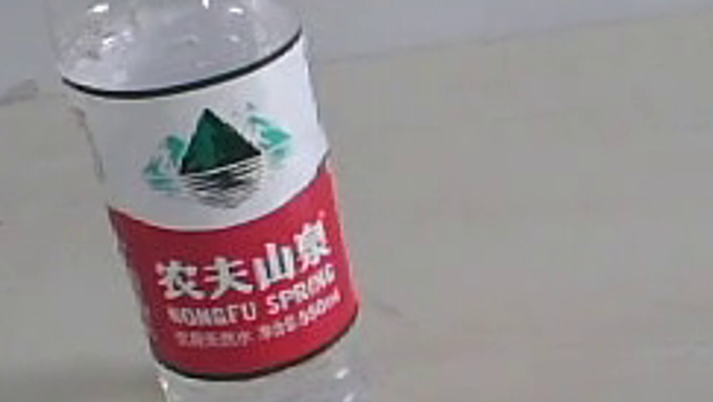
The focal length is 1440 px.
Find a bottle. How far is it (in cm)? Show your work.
Pixel: (180, 42)
Edges: (78, 114), (307, 65)
Apparent span = √((307 - 78)² + (114 - 65)²) = 234 px
Actual span ≈ 6.1 cm
Distance = focal length × actual span / apparent span = 1440 × 6.1 / 234 = 37.5 cm
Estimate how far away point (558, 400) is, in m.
0.451
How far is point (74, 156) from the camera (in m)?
0.643
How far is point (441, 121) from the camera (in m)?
0.629
